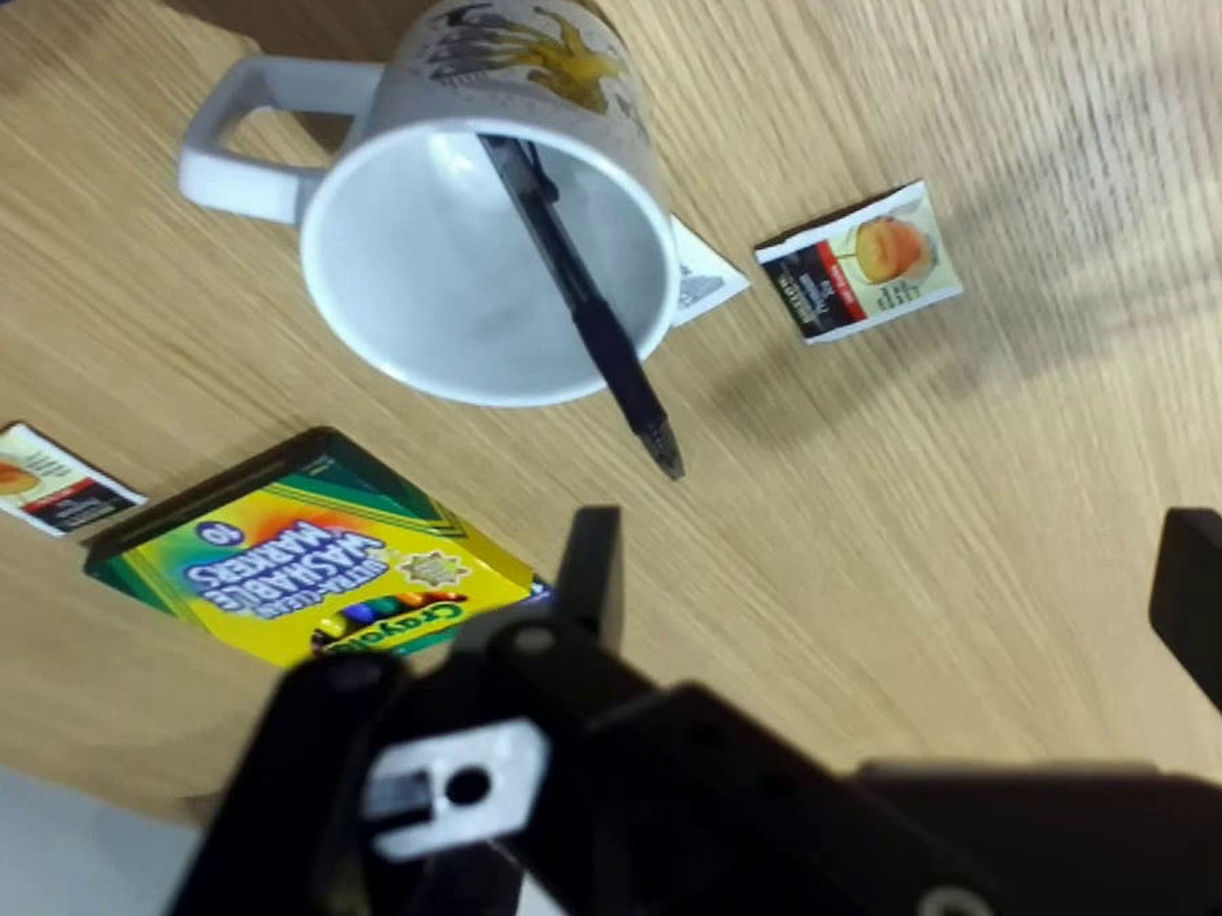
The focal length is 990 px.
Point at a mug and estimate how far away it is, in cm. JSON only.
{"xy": [430, 283], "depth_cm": 29.1}
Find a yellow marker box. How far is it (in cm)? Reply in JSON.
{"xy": [305, 556], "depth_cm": 47.3}
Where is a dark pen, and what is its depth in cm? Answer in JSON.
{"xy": [526, 169], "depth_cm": 27.9}
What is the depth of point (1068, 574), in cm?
55.3
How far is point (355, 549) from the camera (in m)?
0.471
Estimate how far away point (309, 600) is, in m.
0.506
